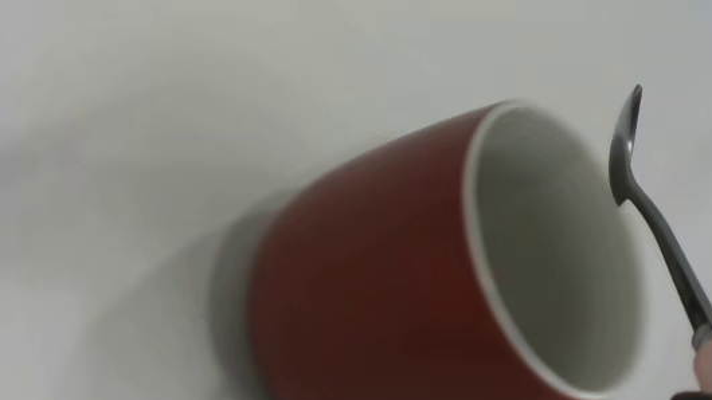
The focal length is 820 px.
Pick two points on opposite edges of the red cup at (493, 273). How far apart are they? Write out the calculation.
True span ≈ 11.3 cm
Edge pixels: (260, 364), (623, 223)
Span in pixels = √((623 − 260)² + (364 − 223)²) = 389 px
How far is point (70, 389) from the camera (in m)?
0.20
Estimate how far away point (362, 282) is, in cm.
20.5
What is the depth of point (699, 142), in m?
0.55
